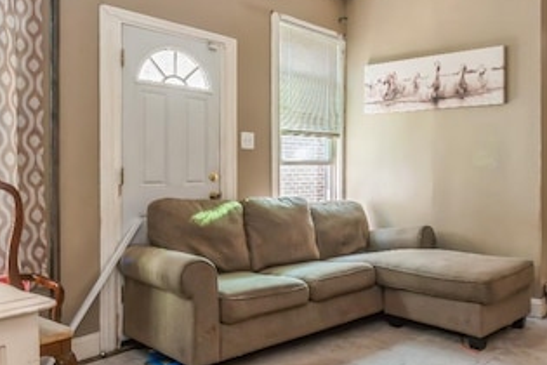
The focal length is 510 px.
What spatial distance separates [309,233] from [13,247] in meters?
2.02

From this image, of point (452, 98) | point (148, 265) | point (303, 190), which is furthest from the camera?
point (303, 190)

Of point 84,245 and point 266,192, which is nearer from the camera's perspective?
point 84,245

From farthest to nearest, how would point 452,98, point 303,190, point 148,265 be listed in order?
point 303,190, point 452,98, point 148,265

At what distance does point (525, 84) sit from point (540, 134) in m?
0.42

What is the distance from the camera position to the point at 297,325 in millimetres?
3240

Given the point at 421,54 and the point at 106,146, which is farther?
the point at 421,54

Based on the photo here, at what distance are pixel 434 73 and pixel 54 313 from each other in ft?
10.8

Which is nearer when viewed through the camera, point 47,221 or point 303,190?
point 47,221

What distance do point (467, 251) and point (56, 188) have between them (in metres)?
3.04

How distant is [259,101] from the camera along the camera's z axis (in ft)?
14.1

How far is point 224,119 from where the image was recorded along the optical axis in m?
4.06

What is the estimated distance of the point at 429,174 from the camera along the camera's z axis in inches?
172

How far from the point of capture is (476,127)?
4019mm

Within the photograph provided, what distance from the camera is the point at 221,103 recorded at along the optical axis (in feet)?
13.3

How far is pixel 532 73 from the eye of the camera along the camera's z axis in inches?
143

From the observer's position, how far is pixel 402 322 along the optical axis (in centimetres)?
371

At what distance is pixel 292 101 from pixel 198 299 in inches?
89.2

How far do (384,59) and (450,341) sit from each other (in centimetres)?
264

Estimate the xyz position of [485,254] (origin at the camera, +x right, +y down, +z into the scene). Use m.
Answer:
(1.74, 0.59, 3.96)

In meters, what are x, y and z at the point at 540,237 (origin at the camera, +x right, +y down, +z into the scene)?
(2.05, 0.42, 3.63)

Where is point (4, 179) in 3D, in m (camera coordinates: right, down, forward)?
(-1.39, -0.02, 3.00)

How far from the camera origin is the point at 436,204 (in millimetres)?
4323
